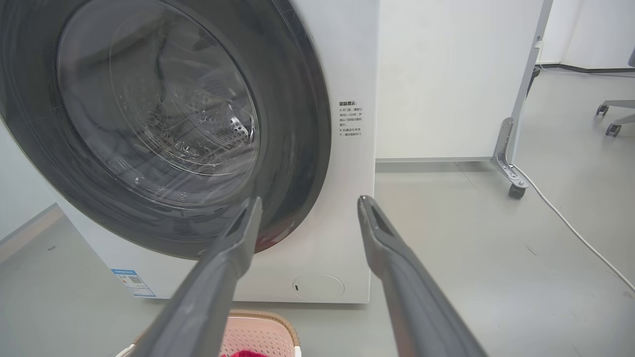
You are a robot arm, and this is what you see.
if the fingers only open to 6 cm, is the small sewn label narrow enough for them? Yep
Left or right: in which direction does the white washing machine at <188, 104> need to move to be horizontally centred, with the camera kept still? Right
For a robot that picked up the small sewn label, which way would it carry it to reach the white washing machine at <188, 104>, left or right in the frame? Left
